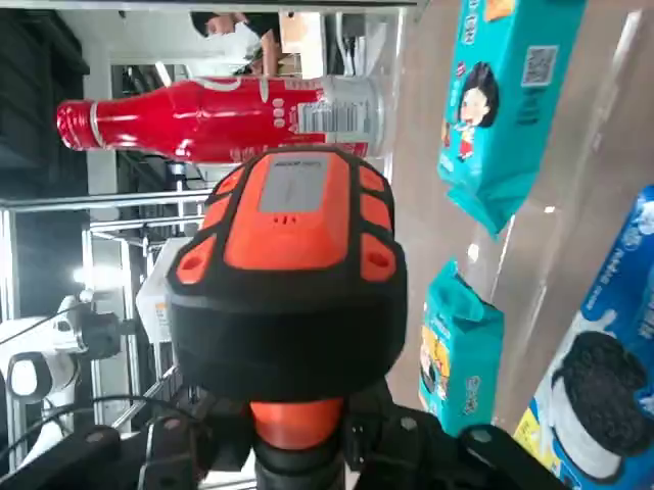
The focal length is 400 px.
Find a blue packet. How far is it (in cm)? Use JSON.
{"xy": [464, 327], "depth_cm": 21.7}
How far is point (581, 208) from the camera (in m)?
0.20
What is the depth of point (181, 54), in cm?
569.5
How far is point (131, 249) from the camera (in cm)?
337.3
